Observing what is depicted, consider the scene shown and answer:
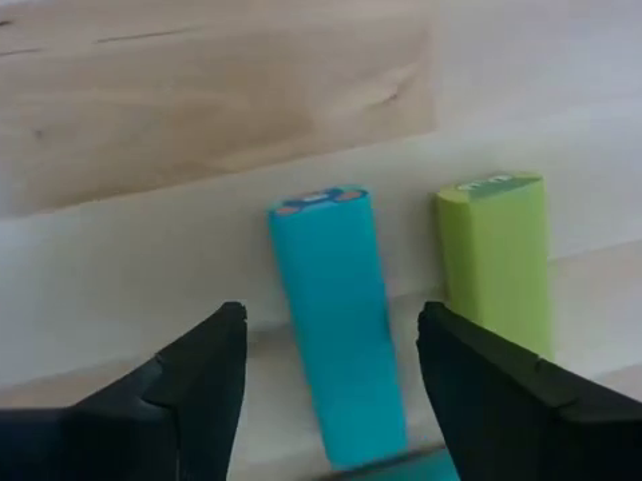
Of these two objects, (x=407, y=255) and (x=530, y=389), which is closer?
(x=530, y=389)

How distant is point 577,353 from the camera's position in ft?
0.485

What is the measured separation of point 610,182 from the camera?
130mm

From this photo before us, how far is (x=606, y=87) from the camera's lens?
0.120 metres

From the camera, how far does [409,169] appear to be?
0.382 ft

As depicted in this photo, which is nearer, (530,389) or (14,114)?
(530,389)

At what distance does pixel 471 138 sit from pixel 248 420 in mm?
104

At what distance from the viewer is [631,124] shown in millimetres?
125

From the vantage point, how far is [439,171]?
118mm

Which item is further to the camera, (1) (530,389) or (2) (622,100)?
(2) (622,100)

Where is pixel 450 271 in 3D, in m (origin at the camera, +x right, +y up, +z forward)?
(0.034, -0.008, 0.119)

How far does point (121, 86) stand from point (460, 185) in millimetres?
89

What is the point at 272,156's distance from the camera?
0.108 meters

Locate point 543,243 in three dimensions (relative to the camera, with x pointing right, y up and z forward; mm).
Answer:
(58, -1, 116)

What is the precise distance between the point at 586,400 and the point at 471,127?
0.075 meters

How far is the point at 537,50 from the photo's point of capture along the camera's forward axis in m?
0.113

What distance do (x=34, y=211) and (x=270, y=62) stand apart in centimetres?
6.8
